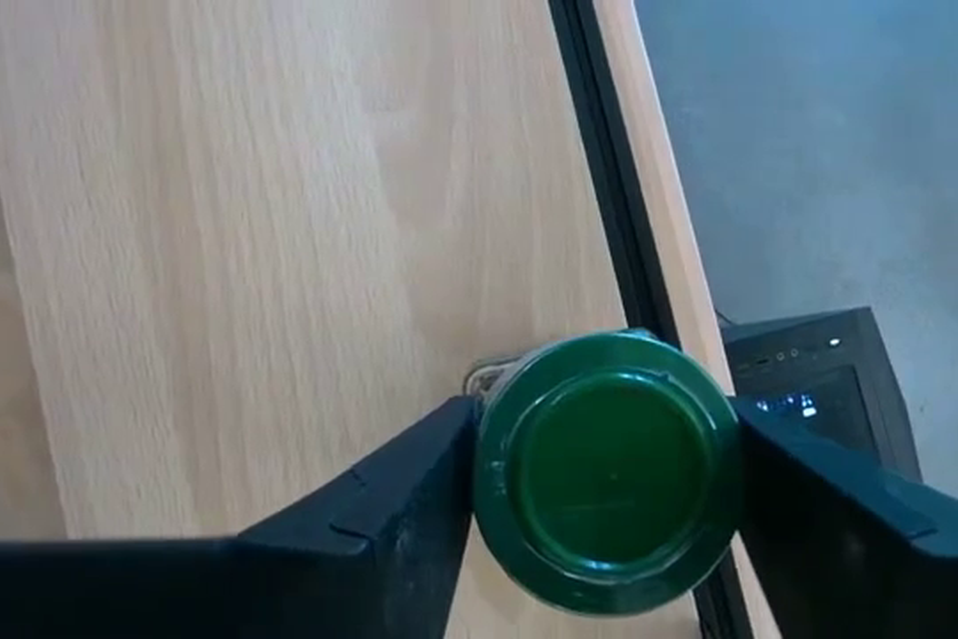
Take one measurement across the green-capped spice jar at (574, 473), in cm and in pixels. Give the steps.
Real size ≈ 4.1 cm
Opposite edges: (474, 473), (740, 473)
Apparent size = 740 - 474 = 266 px
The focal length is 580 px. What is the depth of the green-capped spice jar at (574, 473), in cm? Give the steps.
Distance = focal length × real size / apparent size = 580 × 4.1 / 266 = 8.9 cm
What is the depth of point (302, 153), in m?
0.195
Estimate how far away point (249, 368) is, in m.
0.190
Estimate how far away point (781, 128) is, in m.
1.032
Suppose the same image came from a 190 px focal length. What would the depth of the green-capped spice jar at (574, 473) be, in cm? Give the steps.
Distance = focal length × real size / apparent size = 190 × 4.1 / 266 = 2.9 cm
